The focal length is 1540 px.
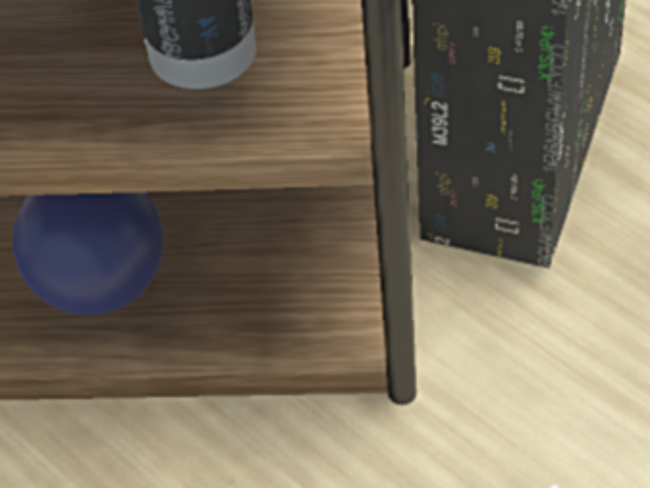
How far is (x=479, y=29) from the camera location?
0.620 m

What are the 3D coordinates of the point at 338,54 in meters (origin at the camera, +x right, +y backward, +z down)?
(0.005, -0.600, -0.074)

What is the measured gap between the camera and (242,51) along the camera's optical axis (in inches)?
23.24

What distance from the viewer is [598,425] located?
66.3cm

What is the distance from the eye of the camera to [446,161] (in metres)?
0.687

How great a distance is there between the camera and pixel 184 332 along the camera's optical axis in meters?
0.691

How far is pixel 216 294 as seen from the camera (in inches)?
27.72

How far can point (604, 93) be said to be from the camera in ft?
2.553

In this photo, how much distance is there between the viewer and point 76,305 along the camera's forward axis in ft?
2.195

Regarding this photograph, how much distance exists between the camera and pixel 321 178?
574 mm
